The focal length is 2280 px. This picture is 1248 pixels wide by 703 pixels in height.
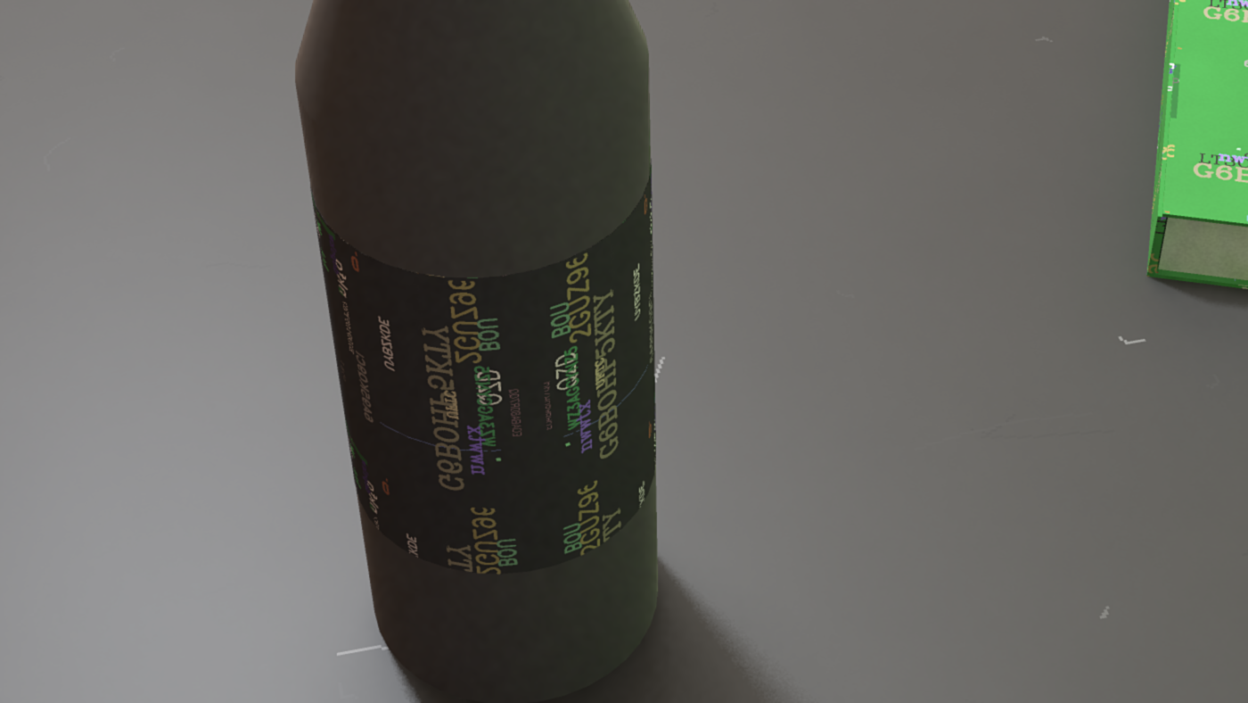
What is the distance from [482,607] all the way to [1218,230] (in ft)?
0.685

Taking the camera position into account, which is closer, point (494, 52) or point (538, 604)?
point (494, 52)

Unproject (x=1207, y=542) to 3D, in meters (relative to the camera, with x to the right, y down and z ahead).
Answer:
(0.125, 0.041, 0.488)

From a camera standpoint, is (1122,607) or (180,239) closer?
(1122,607)

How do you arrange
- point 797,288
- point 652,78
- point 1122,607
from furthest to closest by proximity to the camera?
point 652,78 → point 797,288 → point 1122,607

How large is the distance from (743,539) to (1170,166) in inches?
5.77

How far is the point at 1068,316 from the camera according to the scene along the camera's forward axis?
21.26 inches

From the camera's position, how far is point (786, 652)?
0.468m

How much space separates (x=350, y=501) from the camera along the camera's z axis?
0.502m

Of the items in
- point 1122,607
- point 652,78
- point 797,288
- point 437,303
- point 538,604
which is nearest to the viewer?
point 437,303

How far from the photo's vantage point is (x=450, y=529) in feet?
1.398

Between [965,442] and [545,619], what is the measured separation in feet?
0.387

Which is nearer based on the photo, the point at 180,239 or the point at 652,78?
the point at 180,239

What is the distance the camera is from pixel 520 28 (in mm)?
358

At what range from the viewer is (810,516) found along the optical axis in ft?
1.626

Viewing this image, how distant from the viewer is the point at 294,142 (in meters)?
0.594

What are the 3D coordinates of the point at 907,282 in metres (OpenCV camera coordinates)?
(0.068, -0.017, 0.550)

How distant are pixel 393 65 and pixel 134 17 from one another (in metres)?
0.297

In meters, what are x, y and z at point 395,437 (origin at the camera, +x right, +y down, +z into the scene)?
(-0.042, 0.016, 0.415)

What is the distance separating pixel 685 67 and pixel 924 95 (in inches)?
2.53

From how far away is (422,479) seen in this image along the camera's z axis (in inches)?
16.50

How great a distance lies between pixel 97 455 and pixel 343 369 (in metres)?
0.117

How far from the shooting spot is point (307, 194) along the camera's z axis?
579 mm
